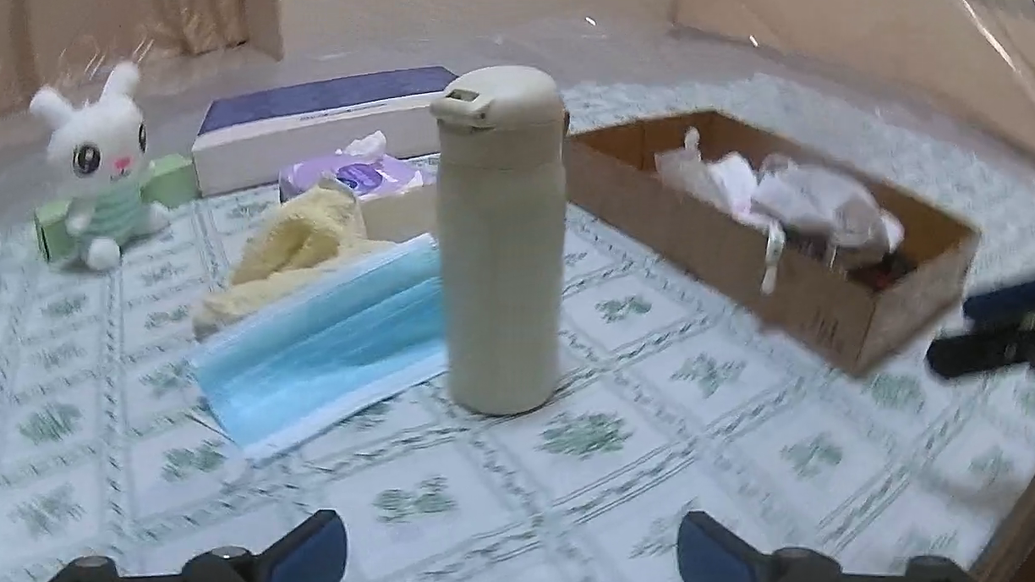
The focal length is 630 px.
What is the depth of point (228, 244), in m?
0.530
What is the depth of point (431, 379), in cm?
38.3
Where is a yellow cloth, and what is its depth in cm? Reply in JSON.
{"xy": [294, 238], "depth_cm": 42.5}
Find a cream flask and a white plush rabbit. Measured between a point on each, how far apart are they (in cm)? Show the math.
Cream flask: pixel (501, 247), depth ≈ 30.1 cm
White plush rabbit: pixel (95, 162), depth ≈ 45.6 cm
Difference in the image plane ≈ 39.0 cm
Depth difference = 45.6 − 30.1 = 15.5 cm
Straight-line distance = √(difference in the image plane² + depth difference²) = √(39.0² + 15.5²) = 42.0 cm
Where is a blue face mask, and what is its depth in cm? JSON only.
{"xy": [328, 340], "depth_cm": 37.3}
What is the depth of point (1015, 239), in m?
0.596
